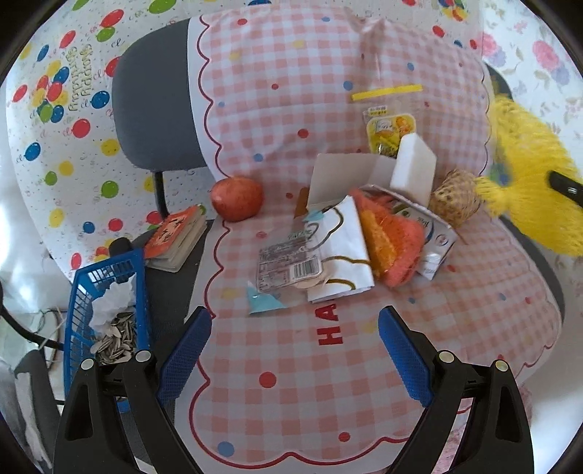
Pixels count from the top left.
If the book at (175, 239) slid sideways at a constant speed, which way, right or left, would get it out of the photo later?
right
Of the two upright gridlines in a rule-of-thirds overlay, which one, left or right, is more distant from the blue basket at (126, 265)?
right
